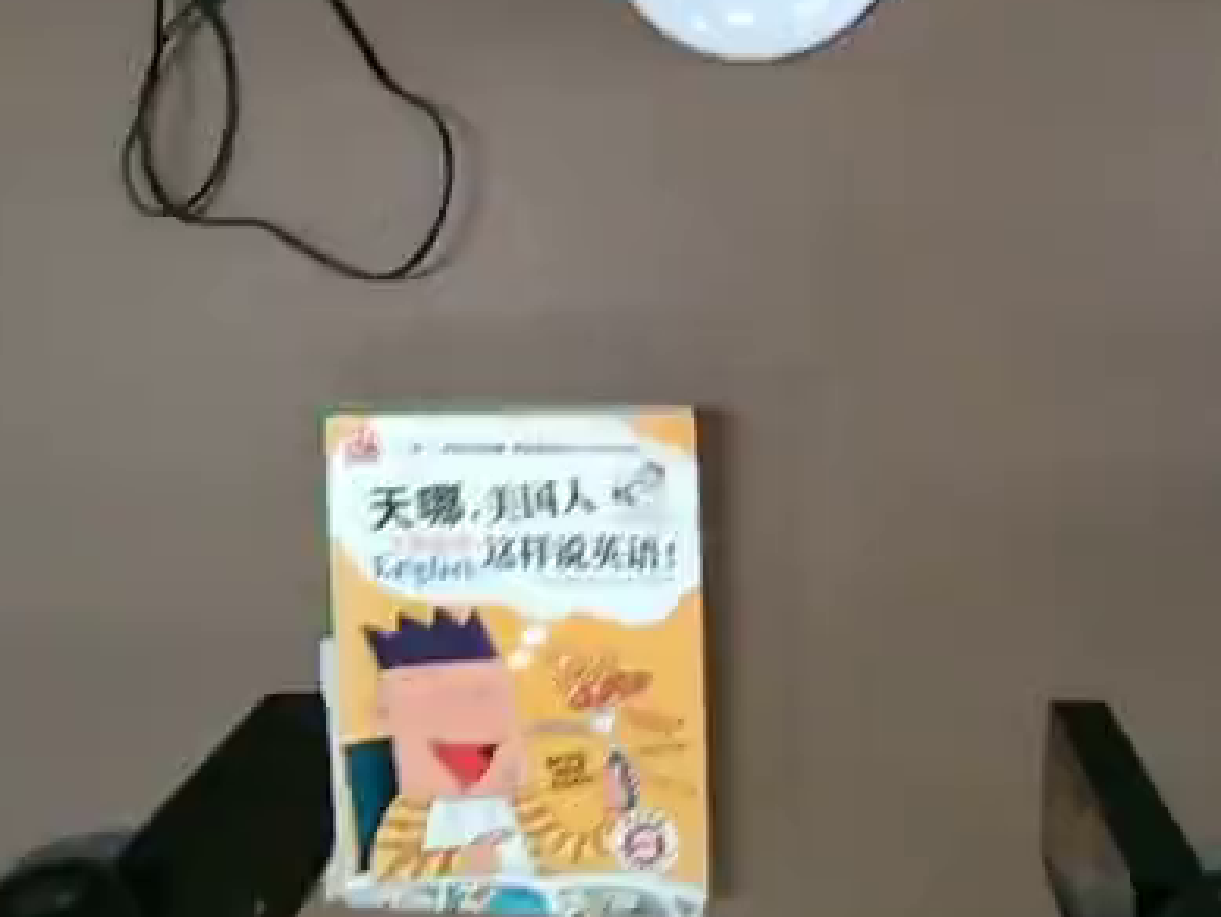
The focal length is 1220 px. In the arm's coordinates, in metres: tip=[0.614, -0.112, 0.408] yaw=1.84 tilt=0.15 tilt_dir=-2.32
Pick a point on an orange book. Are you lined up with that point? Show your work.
Orange book: at (510, 654)
Spot straight below the gripper: (825, 427)
Error right in the image ≈ -0.146 m
Error up in the image ≈ -0.105 m
Image right, in the arm's axes = (cos(yaw), sin(yaw)) = (cos(1.84), sin(1.84)) = (-0.266, 0.964)
Image up, in the arm's axes = (-sin(yaw), cos(yaw)) = (-0.964, -0.266)
Move = error right × image right + error up × image up = -0.146 × (-0.266, 0.964) + (-0.105) × (-0.964, -0.266) = (0.140, -0.113) m
Target = tip + move = (0.614, -0.112) + (0.140, -0.113) = (0.754, -0.225) m
Length of the move = √(0.140² + (-0.113)²) = 0.180 m
Lined up (within 0.02 m)? 0.180 ≥ 0.02, so no
